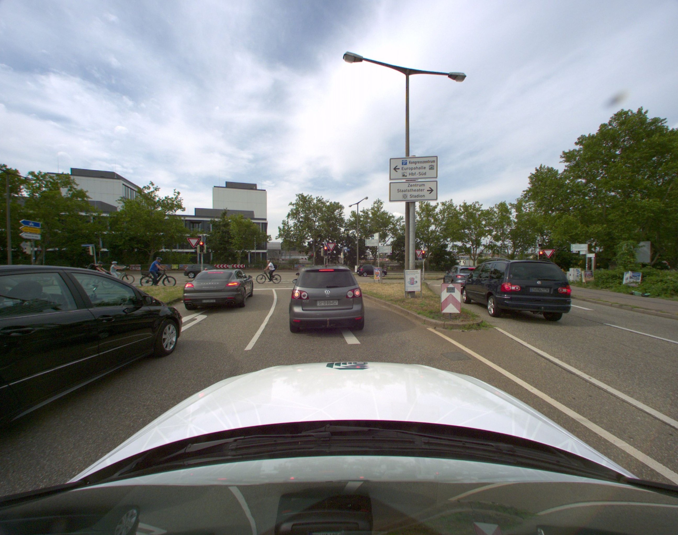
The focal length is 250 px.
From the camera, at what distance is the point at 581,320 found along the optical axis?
7.33 metres

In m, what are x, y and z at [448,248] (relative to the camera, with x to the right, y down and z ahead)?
(22.26, -3.75, 54.09)

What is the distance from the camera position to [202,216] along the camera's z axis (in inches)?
2377

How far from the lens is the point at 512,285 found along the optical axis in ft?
22.5

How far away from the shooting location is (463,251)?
56158mm

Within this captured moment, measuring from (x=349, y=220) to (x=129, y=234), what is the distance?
33.2 m

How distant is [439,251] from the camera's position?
172 feet

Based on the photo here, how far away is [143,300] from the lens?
3.86 meters

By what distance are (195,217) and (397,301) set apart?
60.1 metres

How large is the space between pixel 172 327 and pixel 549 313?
9438mm

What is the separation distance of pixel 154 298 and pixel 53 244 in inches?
1836

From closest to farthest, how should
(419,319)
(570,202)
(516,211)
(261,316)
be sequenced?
(419,319) → (261,316) → (570,202) → (516,211)

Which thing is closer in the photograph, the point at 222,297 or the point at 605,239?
the point at 222,297

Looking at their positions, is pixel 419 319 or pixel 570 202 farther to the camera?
pixel 570 202

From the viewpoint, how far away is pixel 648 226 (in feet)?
102

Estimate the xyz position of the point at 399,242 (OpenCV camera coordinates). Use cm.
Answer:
(1083, -450, 4957)

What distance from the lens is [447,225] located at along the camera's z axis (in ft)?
164

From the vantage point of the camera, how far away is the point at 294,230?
43.2 m

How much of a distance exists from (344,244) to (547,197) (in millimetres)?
31605

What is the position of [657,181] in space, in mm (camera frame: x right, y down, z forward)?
(43349, -11472, 35063)

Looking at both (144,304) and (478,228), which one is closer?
(144,304)

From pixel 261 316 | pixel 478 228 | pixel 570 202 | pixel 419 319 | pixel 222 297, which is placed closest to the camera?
pixel 419 319

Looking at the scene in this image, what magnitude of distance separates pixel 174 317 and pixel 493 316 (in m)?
8.07
